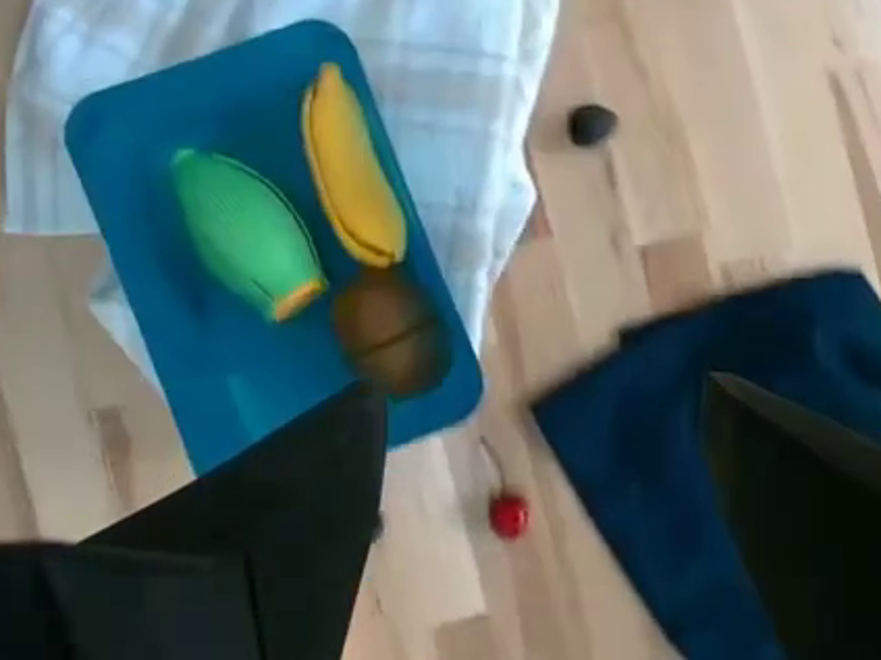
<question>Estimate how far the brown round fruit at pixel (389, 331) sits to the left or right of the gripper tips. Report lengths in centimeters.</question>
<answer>left by 5.6</answer>
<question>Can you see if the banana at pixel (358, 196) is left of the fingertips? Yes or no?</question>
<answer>Yes.</answer>
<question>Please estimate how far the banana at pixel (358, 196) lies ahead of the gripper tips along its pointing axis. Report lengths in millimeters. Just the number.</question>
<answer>215</answer>
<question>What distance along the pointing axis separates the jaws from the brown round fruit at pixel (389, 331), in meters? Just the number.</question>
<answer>0.183</answer>
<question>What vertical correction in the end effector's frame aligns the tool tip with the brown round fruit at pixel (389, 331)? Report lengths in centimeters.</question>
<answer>down by 6.9</answer>
